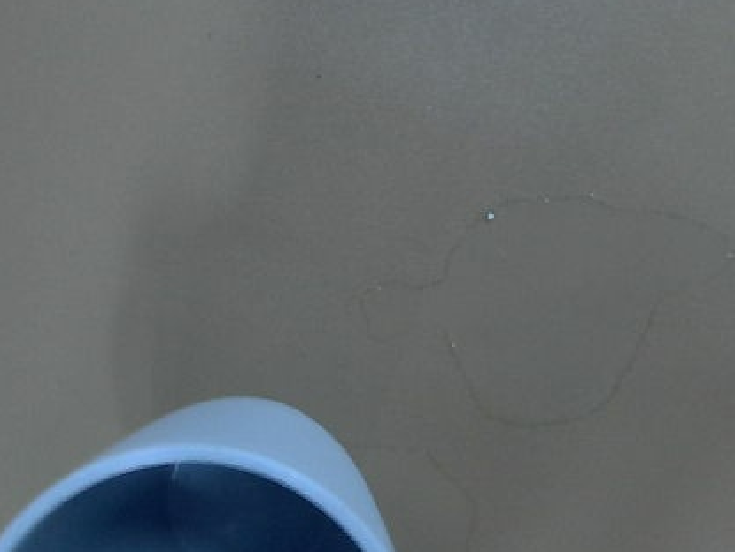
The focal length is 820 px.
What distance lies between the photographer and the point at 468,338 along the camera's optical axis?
245 mm

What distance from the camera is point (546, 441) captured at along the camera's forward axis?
248 mm

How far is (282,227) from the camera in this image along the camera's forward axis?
0.241 meters

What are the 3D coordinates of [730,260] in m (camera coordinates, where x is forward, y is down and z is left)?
(0.247, -0.005, -0.107)

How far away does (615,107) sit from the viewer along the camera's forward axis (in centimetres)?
24.3

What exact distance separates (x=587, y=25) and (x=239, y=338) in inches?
5.46

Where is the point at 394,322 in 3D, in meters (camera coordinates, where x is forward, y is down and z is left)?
(0.244, 0.014, -0.008)

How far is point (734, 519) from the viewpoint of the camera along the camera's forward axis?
25.2cm

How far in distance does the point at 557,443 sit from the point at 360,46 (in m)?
0.131

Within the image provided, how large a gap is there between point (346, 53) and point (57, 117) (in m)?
0.088

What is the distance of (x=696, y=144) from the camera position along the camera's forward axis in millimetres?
245

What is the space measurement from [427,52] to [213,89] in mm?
65

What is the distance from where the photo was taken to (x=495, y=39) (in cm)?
24.1

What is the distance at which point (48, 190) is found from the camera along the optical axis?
23.7 cm

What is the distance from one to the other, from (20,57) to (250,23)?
0.069 m

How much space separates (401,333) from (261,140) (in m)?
0.071

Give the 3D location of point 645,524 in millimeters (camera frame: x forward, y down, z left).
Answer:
(251, 73, -81)

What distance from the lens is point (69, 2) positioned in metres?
0.234
